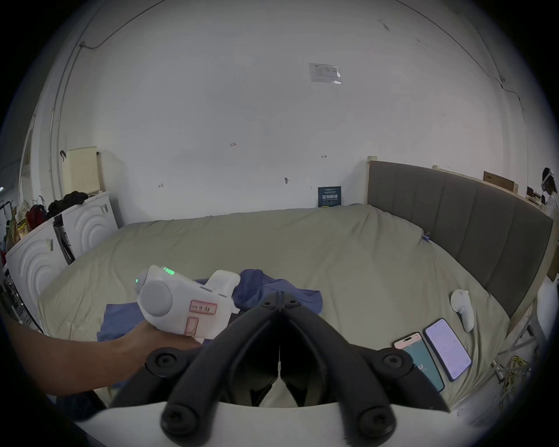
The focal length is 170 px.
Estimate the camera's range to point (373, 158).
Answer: 995 mm
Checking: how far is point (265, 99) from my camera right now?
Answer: 900 mm
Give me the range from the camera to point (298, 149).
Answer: 1040 mm
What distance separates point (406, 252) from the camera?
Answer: 467 mm
